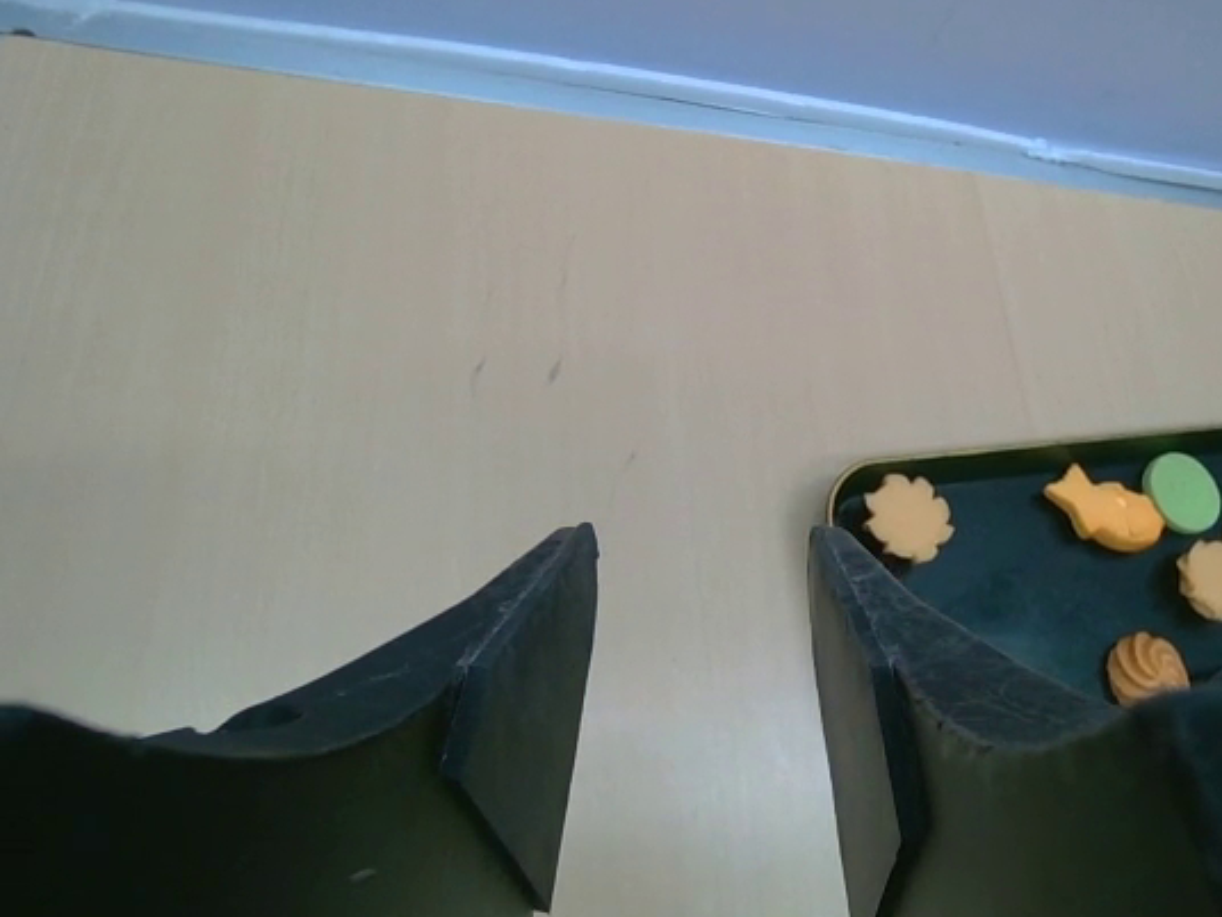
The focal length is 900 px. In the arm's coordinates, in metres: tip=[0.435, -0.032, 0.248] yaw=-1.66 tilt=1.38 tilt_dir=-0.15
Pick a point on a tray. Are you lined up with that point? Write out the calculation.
Tray: at (1040, 591)
Going straight down, the gripper lands at: (565, 752)
Offset right in the picture ≈ 0.222 m
Offset up in the picture ≈ 0.081 m
Picture right, in the arm's axes = (cos(yaw), sin(yaw)) = (cos(-1.66), sin(-1.66)) = (-0.089, -0.996)
Picture up, in the arm's axes = (-sin(yaw), cos(yaw)) = (0.996, -0.089)
Move = offset right × picture right + offset up × picture up = 0.222 × (-0.089, -0.996) + 0.081 × (0.996, -0.089) = (0.061, -0.228) m
Goal = tip + move = (0.435, -0.032) + (0.061, -0.228) = (0.496, -0.260) m
Distance to move = √(0.061² + (-0.228)²) = 0.236 m
Lined up (within 0.02 m)? 0.236 ≥ 0.02, so no
